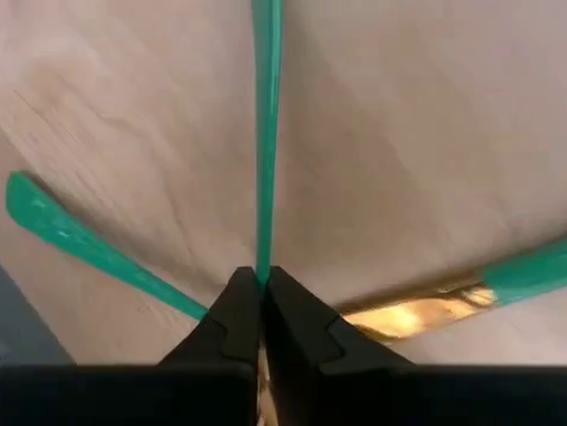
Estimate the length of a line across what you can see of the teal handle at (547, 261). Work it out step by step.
True span ~ 1.0 cm
Opposite edges: (542, 246), (557, 287)
Apparent span = sqrt((557 - 542)**2 + (287 - 246)**2) = 44 px
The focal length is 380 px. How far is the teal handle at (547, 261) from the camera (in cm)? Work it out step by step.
Depth = focal length * true span / apparent span = 380 * 1.0 / 44 = 8.6 cm
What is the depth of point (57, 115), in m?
0.11
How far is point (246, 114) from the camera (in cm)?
9.6
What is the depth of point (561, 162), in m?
0.08
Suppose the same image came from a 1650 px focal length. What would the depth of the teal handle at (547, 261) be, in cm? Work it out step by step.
Depth = focal length * true span / apparent span = 1650 * 1.0 / 44 = 37.5 cm
